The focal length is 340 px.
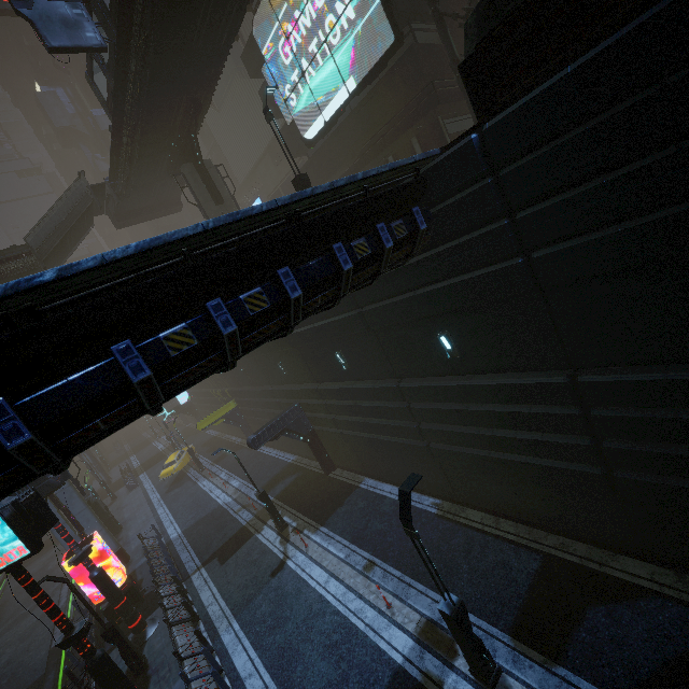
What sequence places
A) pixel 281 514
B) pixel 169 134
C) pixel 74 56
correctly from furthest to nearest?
pixel 74 56, pixel 169 134, pixel 281 514

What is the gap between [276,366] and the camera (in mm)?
20734

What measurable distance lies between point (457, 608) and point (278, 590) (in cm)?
955

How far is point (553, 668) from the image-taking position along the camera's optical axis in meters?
8.34

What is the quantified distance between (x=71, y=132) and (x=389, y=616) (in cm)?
8429

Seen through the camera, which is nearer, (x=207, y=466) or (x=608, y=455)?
(x=608, y=455)

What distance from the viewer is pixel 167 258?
5445 millimetres

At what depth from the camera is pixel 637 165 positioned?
5.72 meters

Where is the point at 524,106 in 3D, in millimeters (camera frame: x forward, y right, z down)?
(6336, 3316, -4386)

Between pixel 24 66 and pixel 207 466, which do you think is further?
pixel 24 66

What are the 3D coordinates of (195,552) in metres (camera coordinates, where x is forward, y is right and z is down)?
(20.39, -8.83, 12.33)

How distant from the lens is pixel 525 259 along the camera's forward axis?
7766mm

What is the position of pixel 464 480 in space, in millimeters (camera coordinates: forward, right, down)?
(13445, 4685, 5315)

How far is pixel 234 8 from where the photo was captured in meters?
15.6

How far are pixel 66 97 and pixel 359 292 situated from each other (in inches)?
3143

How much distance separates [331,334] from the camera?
1450 cm

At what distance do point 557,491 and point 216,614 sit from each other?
586 inches

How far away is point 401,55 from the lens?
1866 cm

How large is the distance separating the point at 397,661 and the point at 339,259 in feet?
37.8

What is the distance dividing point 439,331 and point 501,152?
505 cm

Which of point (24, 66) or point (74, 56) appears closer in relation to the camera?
point (74, 56)

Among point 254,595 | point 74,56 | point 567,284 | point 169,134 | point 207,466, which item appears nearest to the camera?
point 567,284

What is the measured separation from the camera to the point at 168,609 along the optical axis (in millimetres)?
15773
